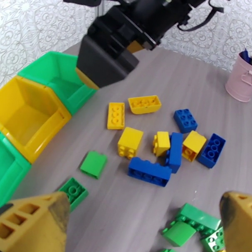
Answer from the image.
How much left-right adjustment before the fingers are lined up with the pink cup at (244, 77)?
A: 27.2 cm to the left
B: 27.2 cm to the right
B
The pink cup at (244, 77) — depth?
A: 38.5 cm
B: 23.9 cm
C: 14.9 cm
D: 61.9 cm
A
